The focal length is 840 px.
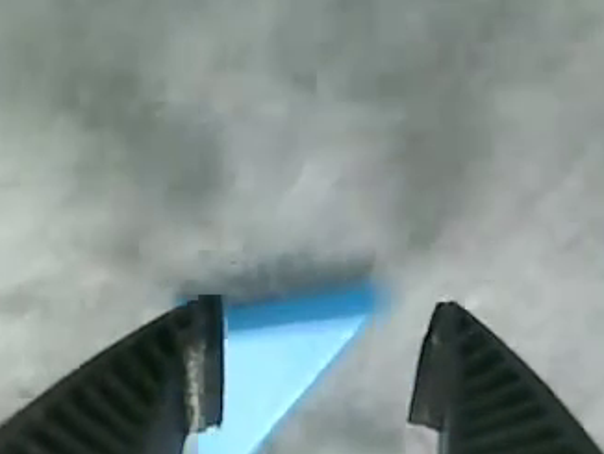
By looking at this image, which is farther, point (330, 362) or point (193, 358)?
point (330, 362)

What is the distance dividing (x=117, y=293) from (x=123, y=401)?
4.2 centimetres

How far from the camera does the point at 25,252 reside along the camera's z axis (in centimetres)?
13.9

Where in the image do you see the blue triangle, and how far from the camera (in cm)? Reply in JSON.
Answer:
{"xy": [276, 343], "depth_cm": 13.6}

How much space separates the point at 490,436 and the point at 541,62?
0.172 feet

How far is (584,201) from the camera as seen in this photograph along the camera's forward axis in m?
0.131

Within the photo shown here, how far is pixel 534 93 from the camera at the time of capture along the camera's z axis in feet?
0.400

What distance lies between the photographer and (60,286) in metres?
0.142

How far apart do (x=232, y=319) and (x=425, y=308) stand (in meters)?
0.032

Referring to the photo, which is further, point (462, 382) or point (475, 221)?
point (475, 221)

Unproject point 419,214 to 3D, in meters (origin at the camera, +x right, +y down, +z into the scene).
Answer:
(0.018, -0.002, 0.133)

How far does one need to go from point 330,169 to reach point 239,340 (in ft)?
0.103

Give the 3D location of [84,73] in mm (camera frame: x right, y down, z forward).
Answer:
(-32, -23, 123)

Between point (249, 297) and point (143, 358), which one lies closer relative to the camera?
point (143, 358)

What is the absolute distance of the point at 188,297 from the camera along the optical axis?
5.60 inches

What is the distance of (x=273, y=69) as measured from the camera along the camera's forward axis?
12.1 centimetres

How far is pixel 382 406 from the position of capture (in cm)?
15.3

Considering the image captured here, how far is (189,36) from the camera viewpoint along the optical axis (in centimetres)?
11.9
